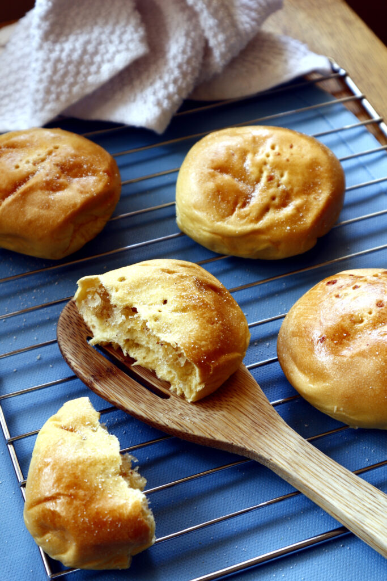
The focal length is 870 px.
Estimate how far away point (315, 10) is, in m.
0.487
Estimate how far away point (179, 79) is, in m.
0.431
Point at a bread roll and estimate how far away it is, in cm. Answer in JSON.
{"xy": [169, 321], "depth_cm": 33.2}
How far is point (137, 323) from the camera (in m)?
0.342
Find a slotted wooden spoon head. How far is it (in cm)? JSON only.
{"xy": [160, 398], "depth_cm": 34.0}
